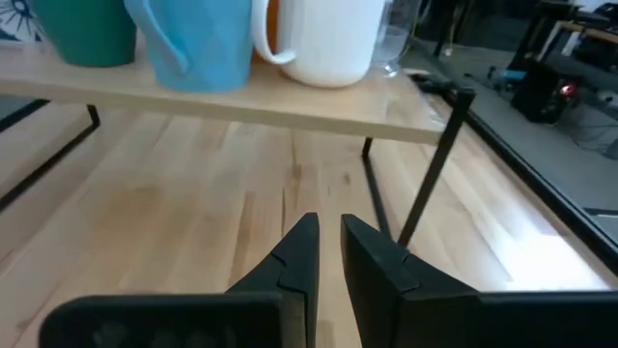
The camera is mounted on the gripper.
How far forward along the tool axis does the white mug at x=326, y=34 sit relative to the gripper's fingertips? Use cm. Round it. Looks like 16 cm.
remaining gripper advance to the dark green cup at x=89, y=25? Use cm. Round it. 15 cm.
How far is the light blue mug at x=196, y=30 from me, looking through this camera? Use cm. Round it. 20 cm.
Which direction, left or right, aligns the end effector with the light blue mug at x=196, y=30? Should be left.
Which way must you shift to be aligned with the dark green cup at x=89, y=25: left or right? Looks like left.
